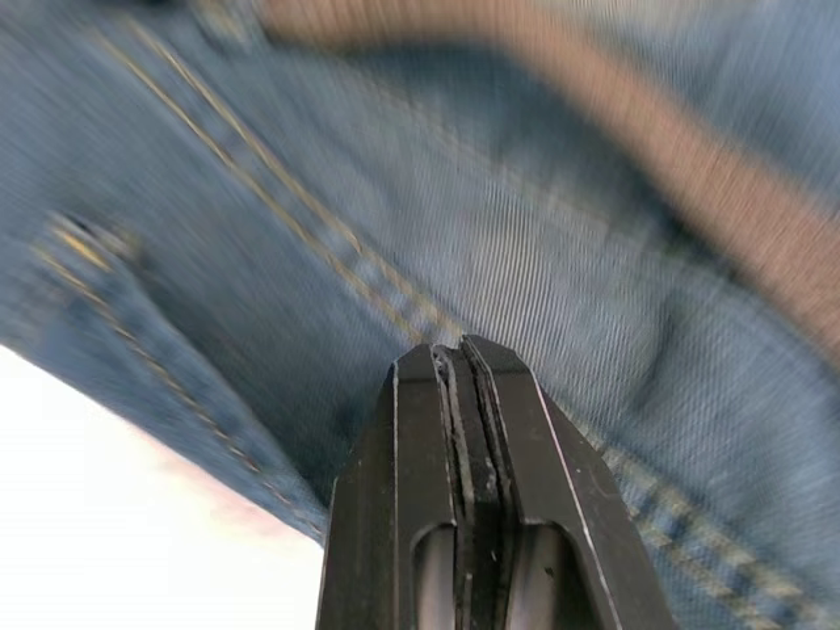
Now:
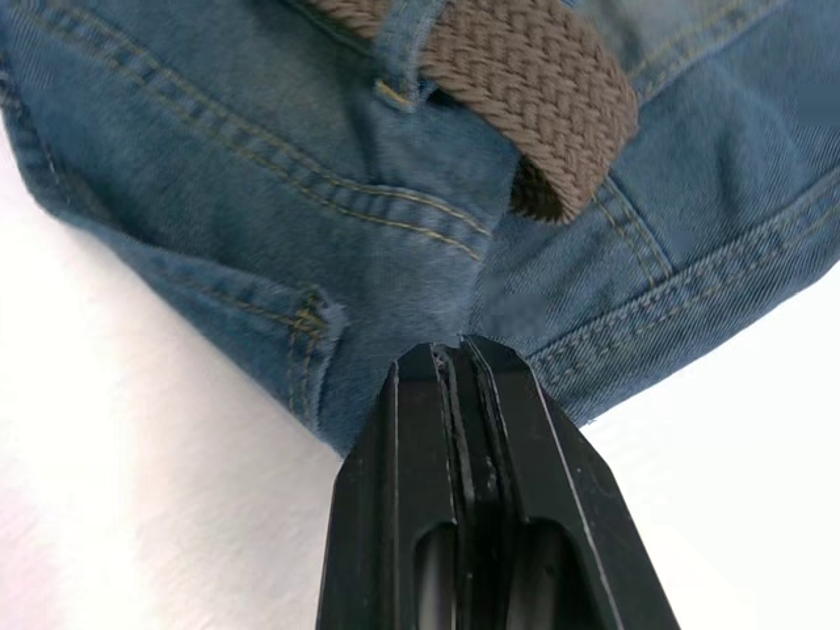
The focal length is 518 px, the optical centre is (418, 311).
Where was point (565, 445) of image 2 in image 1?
on the gripper
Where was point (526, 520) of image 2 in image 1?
on the gripper
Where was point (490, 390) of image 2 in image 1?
on the gripper
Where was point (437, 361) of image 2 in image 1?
on the gripper
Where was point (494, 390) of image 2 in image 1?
on the gripper
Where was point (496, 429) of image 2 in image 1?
on the gripper
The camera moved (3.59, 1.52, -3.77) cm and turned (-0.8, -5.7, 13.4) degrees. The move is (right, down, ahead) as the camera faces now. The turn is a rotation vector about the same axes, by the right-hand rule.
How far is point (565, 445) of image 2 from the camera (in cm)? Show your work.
In image 1: it moves with the camera, so can't triangulate
Depth ≈ 6.3 cm
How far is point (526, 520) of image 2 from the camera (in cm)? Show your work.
In image 1: it moves with the camera, so can't triangulate
Depth ≈ 5.4 cm
